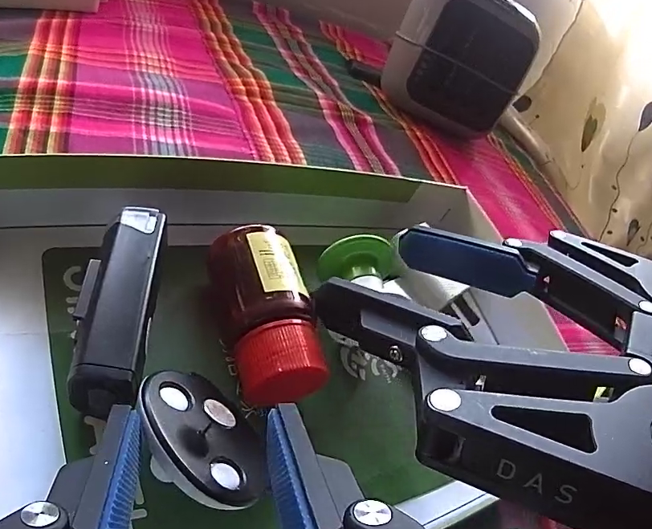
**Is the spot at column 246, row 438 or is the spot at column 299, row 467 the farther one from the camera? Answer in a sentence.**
In this photo, of the spot at column 246, row 438 and the spot at column 299, row 467, the more distant one is the spot at column 246, row 438.

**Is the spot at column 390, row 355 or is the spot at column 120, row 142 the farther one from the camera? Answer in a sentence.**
In this photo, of the spot at column 390, row 355 and the spot at column 120, row 142, the more distant one is the spot at column 120, row 142.

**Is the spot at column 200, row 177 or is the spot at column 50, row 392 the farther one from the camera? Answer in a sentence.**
In this photo, of the spot at column 200, row 177 and the spot at column 50, row 392, the more distant one is the spot at column 200, row 177.

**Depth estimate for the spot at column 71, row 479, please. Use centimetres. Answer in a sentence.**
The spot at column 71, row 479 sits 7.8 cm from the camera.

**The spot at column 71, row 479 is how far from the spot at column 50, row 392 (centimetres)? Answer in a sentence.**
The spot at column 50, row 392 and the spot at column 71, row 479 are 6.0 cm apart.

